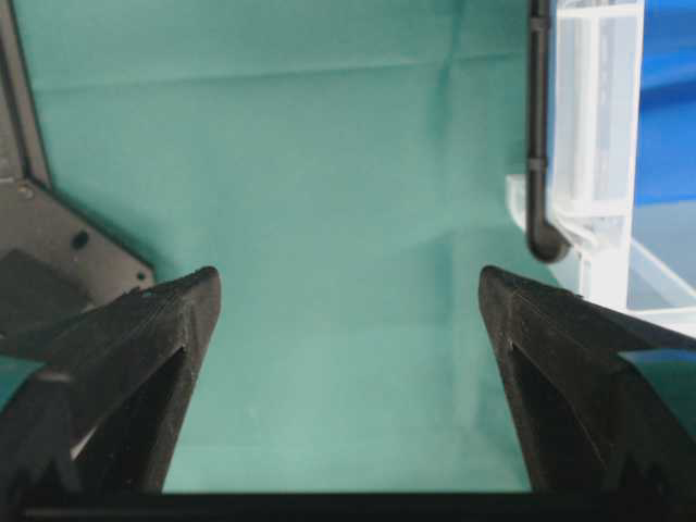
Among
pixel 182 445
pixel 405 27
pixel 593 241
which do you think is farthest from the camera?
pixel 182 445

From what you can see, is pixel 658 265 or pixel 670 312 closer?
pixel 670 312

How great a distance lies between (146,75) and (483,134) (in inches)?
7.64

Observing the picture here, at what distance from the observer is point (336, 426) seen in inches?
18.36

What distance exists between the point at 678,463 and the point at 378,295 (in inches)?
13.67

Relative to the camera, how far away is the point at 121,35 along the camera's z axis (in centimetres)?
38.0

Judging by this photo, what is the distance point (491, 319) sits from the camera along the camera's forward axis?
0.540ft

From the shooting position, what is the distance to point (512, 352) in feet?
0.48

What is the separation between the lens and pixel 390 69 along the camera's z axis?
38.7 centimetres

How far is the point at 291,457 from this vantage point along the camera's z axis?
47.4cm

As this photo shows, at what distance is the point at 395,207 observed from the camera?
0.41 meters

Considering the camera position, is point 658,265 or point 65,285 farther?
point 65,285

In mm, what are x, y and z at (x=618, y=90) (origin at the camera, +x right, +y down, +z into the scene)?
(97, -57, 238)

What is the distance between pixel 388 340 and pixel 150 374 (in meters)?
0.32

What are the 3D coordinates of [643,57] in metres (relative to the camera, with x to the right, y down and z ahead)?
(0.159, -0.103, 0.358)

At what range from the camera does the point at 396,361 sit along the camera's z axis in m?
0.45

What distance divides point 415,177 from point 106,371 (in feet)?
1.02

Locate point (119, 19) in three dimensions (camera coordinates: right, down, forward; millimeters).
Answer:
(-119, -130, 378)

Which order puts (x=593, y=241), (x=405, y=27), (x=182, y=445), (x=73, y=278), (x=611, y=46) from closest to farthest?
(x=611, y=46), (x=593, y=241), (x=405, y=27), (x=73, y=278), (x=182, y=445)

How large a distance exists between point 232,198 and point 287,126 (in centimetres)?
5.4

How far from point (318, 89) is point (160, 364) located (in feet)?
0.91

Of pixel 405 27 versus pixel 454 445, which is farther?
pixel 454 445

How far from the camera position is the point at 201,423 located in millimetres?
465
